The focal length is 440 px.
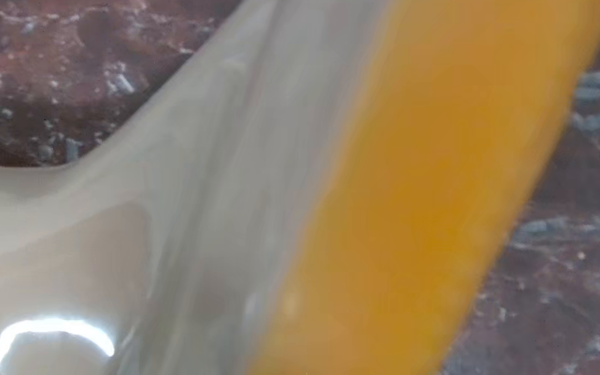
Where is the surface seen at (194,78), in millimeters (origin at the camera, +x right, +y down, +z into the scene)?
(-28, -26, 110)

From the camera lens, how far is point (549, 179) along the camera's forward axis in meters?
0.116

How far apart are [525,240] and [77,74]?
4.77 inches

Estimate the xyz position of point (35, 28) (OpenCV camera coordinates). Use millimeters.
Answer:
(-73, -41, 109)

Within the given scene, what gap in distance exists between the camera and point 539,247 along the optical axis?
0.389ft

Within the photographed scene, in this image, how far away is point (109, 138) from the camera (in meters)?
0.113

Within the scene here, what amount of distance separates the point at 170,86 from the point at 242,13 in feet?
0.082

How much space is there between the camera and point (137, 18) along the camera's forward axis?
0.110 metres

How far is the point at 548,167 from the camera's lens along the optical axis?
11.6 cm

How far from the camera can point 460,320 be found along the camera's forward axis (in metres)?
0.117

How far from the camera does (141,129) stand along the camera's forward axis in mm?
111

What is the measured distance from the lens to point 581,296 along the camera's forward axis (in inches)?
4.72

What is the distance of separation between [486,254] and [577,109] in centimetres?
3.6

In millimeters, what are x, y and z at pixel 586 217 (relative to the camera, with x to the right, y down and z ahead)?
(65, 7, 118)

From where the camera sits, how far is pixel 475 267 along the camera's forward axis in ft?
0.372

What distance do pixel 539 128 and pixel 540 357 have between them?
5.3 centimetres
